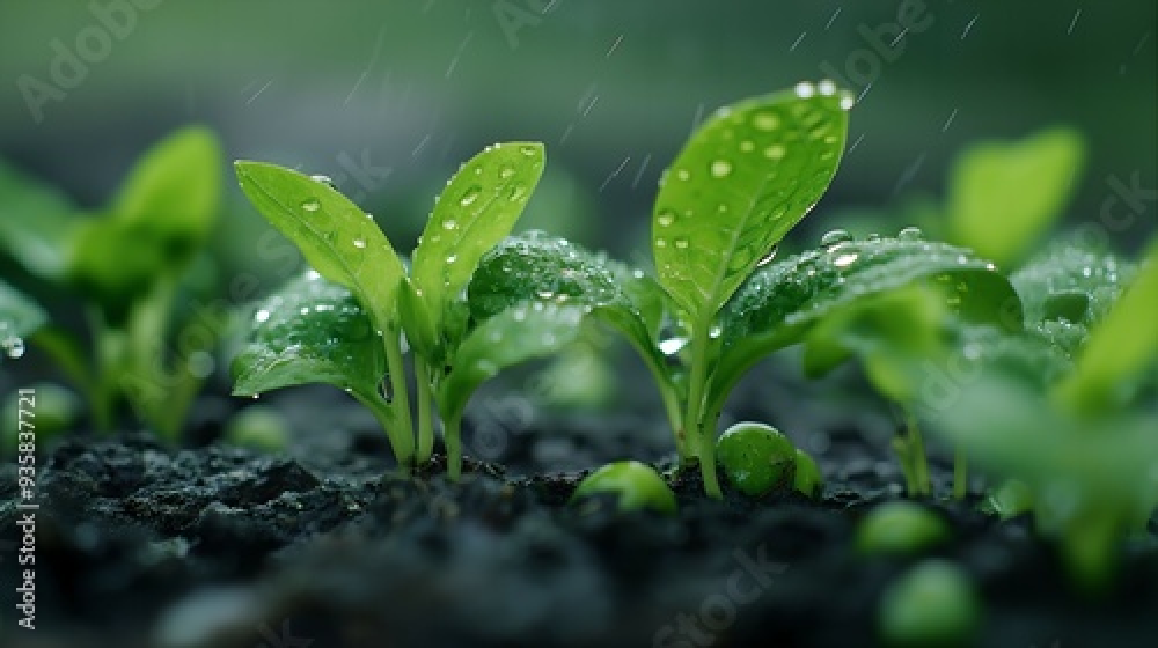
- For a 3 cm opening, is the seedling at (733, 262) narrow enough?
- No.
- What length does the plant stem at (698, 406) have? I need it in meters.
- 0.021 m.
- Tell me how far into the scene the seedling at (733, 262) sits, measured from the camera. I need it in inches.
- 7.7 in.
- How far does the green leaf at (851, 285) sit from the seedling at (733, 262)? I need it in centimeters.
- 1.8 cm.
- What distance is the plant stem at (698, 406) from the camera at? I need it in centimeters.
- 20.2 cm.
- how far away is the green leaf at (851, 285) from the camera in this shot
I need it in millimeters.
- 183 mm.
